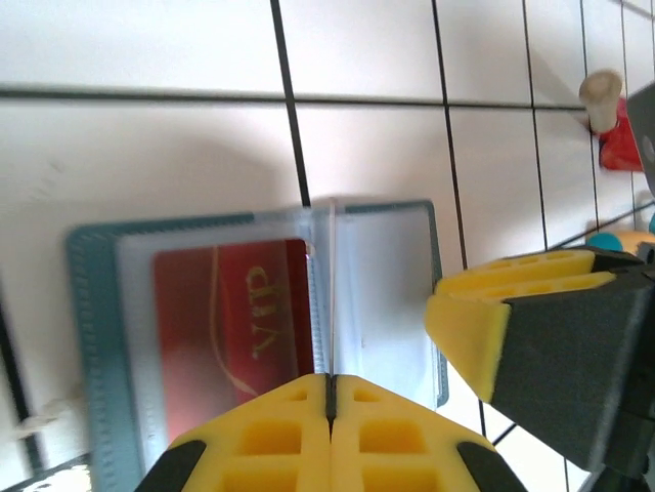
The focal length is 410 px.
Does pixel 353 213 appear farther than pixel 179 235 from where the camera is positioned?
Yes

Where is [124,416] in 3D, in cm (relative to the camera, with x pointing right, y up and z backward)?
(-5.3, -4.4, -10.6)

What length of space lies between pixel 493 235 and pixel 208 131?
0.18m

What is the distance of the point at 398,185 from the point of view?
191 millimetres

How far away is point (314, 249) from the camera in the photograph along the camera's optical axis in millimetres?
147

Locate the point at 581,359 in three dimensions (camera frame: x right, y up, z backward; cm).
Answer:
(7.6, -3.3, -11.9)

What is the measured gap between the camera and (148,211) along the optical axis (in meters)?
0.12

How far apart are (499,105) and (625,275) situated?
0.15 m

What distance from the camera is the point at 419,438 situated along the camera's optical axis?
0.07 m

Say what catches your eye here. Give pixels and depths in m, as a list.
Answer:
- red card [230, 319]: 0.125 m

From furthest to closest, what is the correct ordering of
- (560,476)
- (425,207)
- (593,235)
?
(593,235), (560,476), (425,207)

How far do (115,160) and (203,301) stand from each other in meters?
0.05

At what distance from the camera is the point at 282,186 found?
152 millimetres

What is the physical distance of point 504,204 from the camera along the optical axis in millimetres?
249

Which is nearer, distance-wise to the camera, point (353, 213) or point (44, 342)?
point (44, 342)

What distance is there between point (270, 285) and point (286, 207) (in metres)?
0.03

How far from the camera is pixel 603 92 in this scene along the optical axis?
24.8 centimetres

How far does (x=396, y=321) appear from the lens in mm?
171
